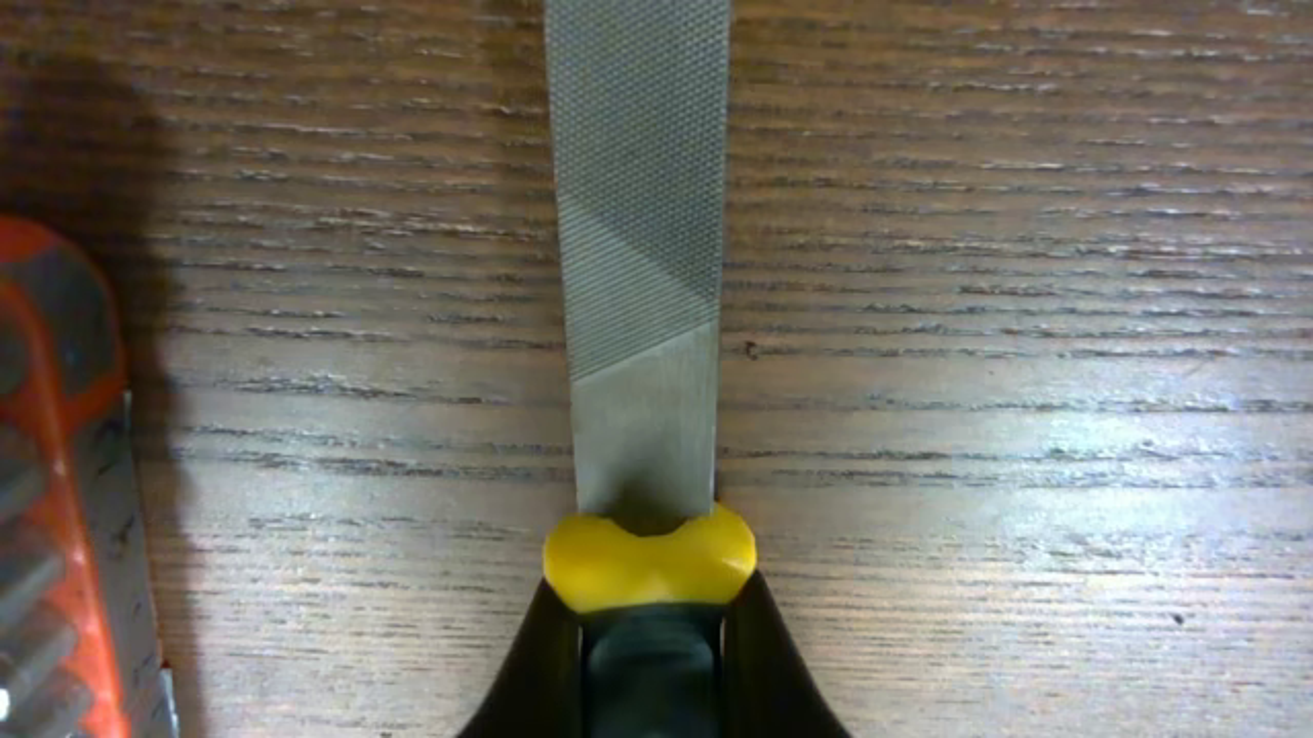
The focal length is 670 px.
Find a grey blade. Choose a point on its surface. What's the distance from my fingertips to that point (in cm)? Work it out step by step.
Where the fingertips would meet: pixel (652, 607), depth ≈ 9.5 cm
Grey blade: pixel (637, 50), depth ≈ 6.0 cm
Forward = object depth - fingertip depth = 6.0 - 9.5 = -3.5 cm
Right of the fingertips ≈ -0.1 cm
Down from the fingertips ≈ -6.3 cm
Distance = √(forward² + right² + down²) = √((-3.5)² + (-0.1)² + (-6.3)²) = 7.2 cm
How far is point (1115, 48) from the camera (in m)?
0.064
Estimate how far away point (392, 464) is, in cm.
8.7
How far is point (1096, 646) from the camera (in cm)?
10.3
